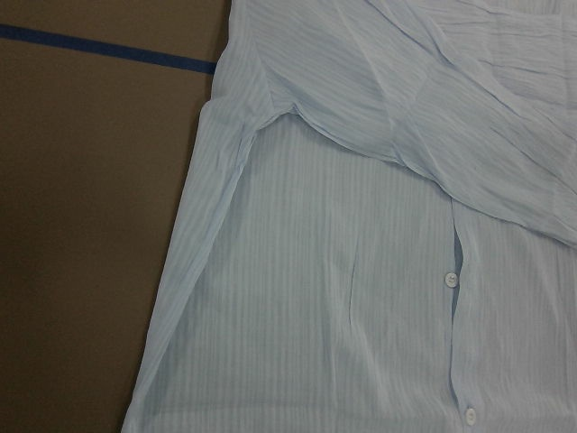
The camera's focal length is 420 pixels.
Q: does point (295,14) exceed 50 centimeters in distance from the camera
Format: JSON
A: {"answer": false}
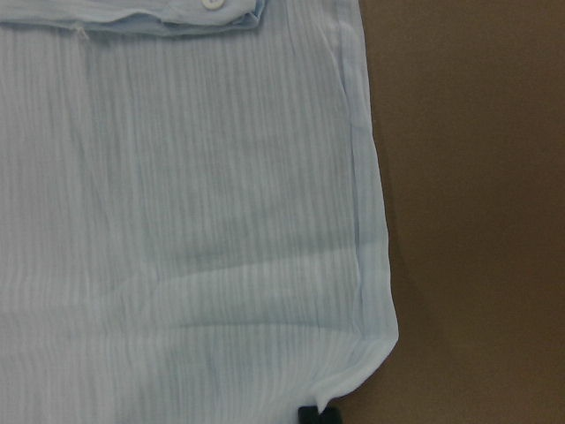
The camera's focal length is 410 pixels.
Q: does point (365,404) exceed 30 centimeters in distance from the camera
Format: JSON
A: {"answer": false}
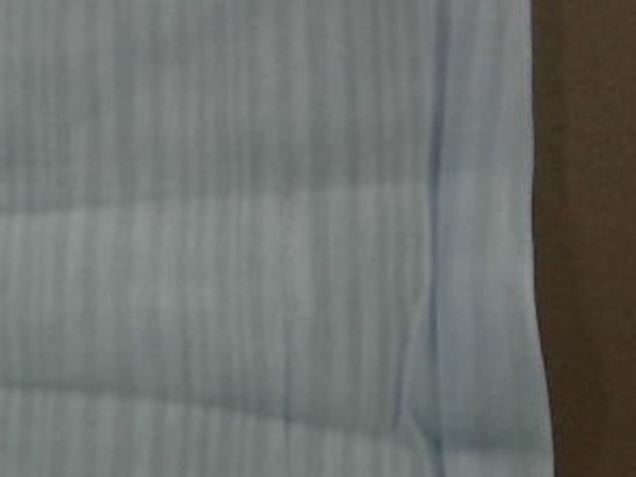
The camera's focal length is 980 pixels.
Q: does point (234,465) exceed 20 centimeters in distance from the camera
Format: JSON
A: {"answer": false}
